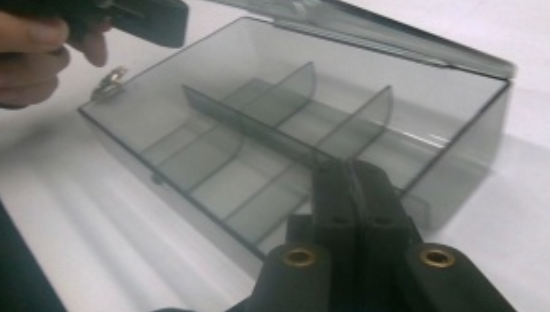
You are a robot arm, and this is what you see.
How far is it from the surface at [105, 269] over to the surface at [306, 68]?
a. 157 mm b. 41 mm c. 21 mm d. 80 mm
a.
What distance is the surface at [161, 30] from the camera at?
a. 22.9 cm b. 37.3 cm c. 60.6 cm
a.
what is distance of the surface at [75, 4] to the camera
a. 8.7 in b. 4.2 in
a.
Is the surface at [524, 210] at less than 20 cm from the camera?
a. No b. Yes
b.
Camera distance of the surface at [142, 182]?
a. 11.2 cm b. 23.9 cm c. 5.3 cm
b.
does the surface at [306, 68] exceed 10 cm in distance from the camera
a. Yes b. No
a.
